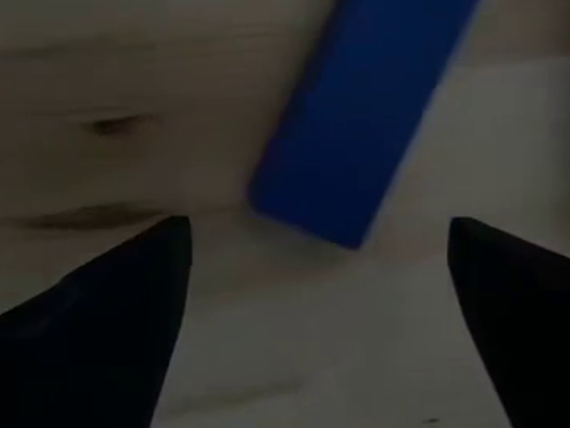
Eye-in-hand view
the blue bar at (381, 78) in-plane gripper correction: right by 0.4 in, then up by 1.3 in
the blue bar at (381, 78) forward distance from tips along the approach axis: 0.3 in
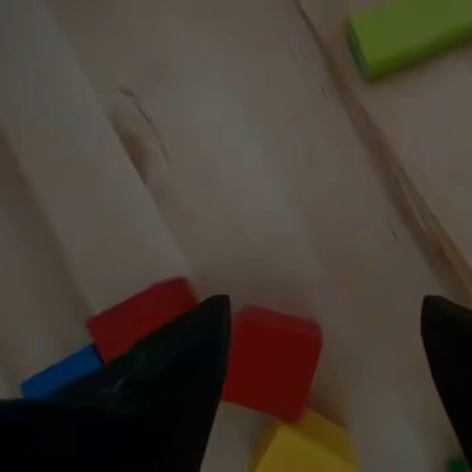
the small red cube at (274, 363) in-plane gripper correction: left by 0.6 in, then down by 1.3 in
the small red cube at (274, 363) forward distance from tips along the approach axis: 0.9 in
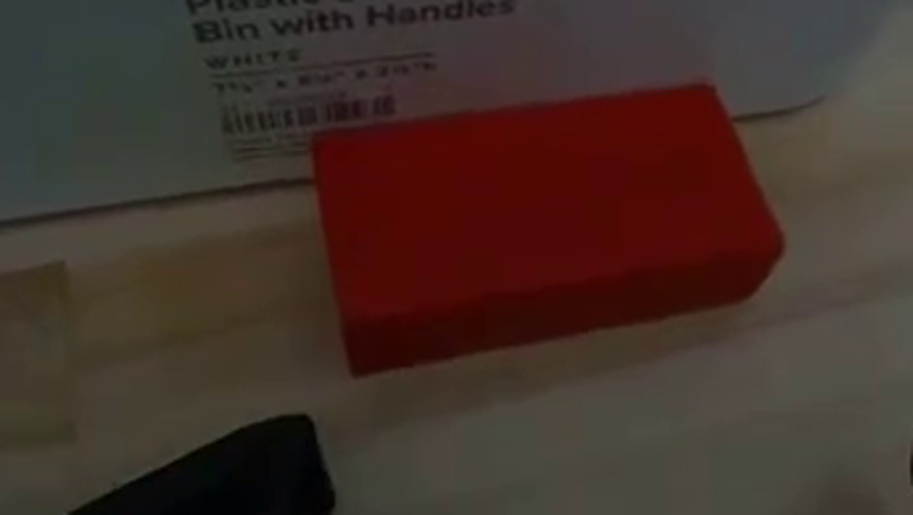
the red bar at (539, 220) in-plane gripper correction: left by 0.4 in, then up by 1.0 in
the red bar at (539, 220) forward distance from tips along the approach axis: 0.4 in
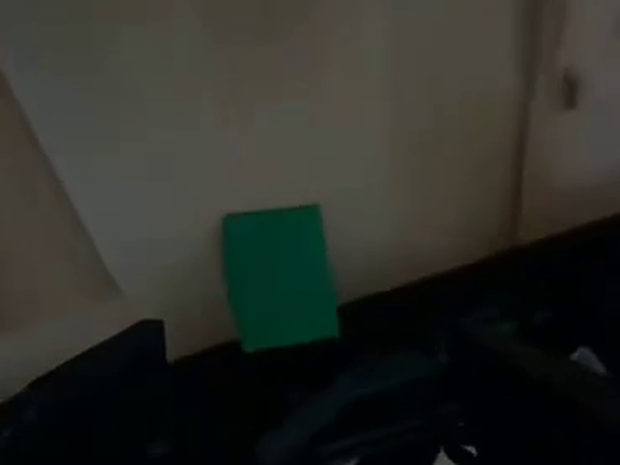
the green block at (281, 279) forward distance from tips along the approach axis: 2.3 in
